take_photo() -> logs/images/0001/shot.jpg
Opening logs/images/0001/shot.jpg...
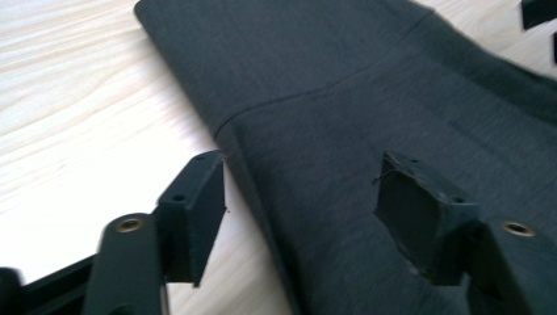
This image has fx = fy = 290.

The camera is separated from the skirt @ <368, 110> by 0.18 metres.
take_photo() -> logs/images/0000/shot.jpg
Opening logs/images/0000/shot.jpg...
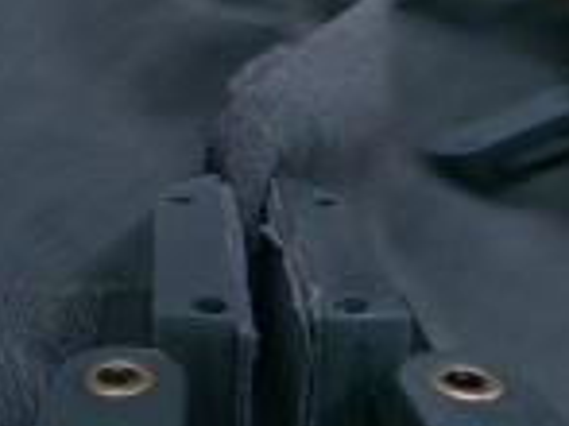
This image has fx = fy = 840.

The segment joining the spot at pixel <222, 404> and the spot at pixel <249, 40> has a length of 0.18 metres.
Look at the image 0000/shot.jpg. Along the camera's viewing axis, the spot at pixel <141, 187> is 0.22 metres out.
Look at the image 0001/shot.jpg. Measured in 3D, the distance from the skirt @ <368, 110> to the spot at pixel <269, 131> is 0.07 metres.
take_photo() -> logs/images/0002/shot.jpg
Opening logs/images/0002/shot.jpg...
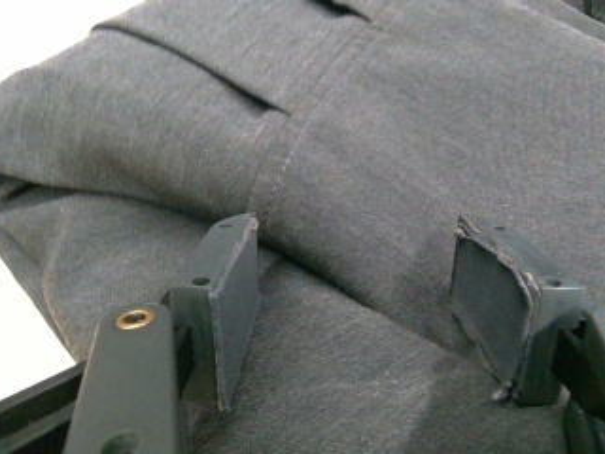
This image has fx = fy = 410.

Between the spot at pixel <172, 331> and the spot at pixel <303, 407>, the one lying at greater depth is the spot at pixel <303, 407>.
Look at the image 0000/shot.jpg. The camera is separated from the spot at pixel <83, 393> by 0.07 metres.
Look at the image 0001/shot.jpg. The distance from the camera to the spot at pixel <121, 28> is 0.21 metres.
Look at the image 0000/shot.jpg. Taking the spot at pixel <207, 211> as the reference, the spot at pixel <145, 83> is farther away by 0.13 metres.
